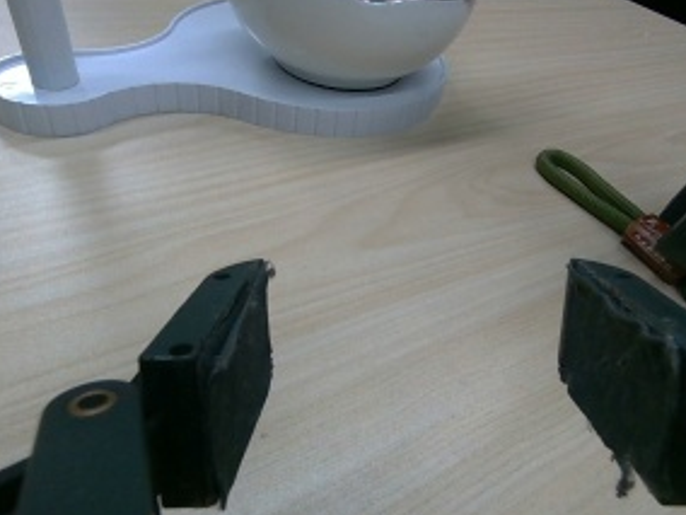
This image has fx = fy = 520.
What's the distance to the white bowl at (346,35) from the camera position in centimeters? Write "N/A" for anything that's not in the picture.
23.6cm.
